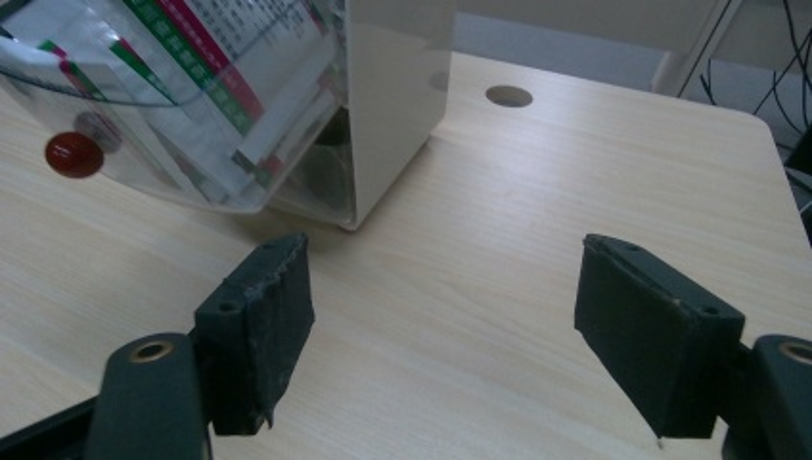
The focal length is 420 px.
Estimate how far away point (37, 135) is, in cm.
36.2
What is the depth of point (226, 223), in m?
0.291
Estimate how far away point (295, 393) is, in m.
0.208
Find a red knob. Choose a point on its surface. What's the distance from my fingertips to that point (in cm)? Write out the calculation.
Where the fingertips would meet: at (438, 254), depth ≈ 11.2 cm
Red knob: at (75, 156), depth ≈ 14.9 cm
Forward = object depth - fingertip depth = 14.9 - 11.2 = 3.7 cm
Right of the fingertips ≈ -12.8 cm
Down from the fingertips ≈ -3.3 cm
Distance = √(forward² + right² + down²) = √(3.7² + (-12.8)² + (-3.3)²) = 13.7 cm
